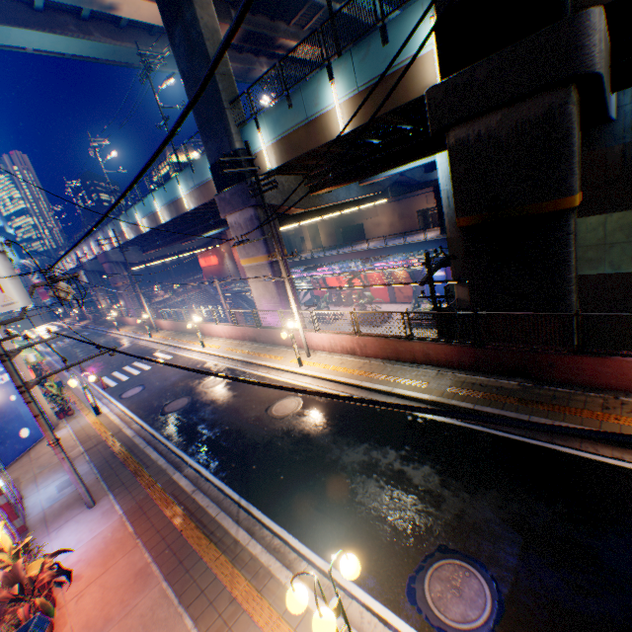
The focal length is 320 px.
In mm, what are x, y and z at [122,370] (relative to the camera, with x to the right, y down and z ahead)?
(-13784, 3913, 22562)

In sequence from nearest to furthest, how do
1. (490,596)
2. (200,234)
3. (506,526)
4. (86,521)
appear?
(490,596) < (506,526) < (86,521) < (200,234)

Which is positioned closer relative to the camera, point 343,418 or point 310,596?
point 310,596

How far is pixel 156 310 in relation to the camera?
128 ft

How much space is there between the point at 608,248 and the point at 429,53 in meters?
13.3

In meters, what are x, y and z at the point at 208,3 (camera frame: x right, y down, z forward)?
(-5.36, -15.65, 15.82)

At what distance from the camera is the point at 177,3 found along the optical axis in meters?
15.8

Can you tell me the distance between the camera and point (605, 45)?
8.73 m

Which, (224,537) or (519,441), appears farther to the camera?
(519,441)

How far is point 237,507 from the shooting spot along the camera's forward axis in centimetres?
834

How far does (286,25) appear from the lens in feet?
101

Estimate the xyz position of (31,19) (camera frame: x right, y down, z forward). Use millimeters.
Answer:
(-19355, -20160, 21469)

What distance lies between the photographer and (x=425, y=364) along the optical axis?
12195 mm

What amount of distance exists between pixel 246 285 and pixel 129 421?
4026cm

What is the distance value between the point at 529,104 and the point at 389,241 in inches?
1712

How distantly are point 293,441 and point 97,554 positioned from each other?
220 inches

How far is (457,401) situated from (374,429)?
2.70 meters

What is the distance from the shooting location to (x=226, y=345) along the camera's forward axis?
21.3m

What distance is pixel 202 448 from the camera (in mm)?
11211

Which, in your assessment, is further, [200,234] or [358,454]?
[200,234]

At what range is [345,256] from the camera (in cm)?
4219

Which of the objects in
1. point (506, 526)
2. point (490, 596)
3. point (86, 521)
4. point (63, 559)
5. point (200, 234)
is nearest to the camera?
point (490, 596)

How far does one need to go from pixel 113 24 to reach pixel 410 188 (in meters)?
28.3
